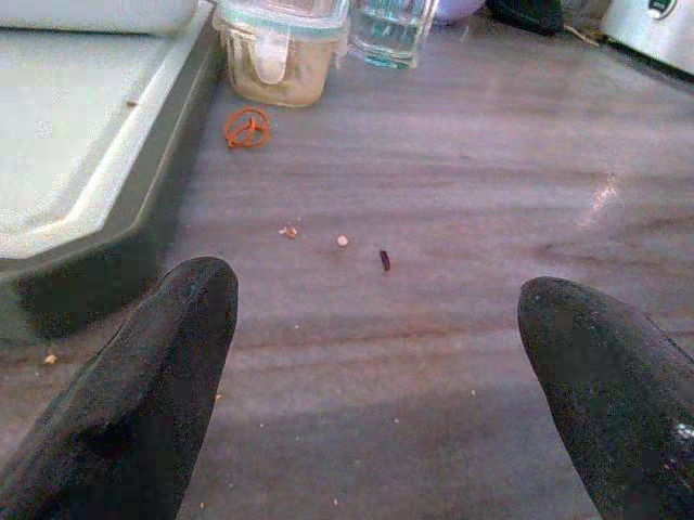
| additional distance pixel (575, 228) beyond pixel (651, 418) | 13.6 centimetres |
| depth at pixel (624, 343) | 6.9 centimetres |
| range to pixel (80, 400) | 5.7 centimetres |
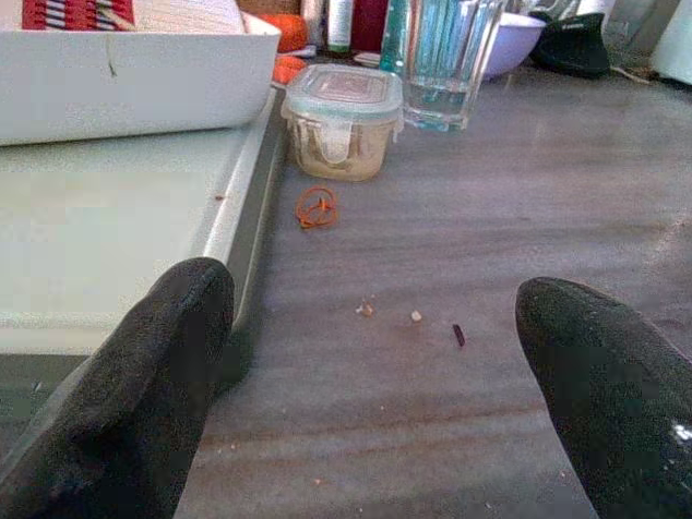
| additional distance pixel (591, 94) beyond pixel (262, 441) | 36.8 centimetres |
| depth at pixel (43, 91) | 19.1 centimetres |
| range to pixel (211, 433) | 11.9 centimetres |
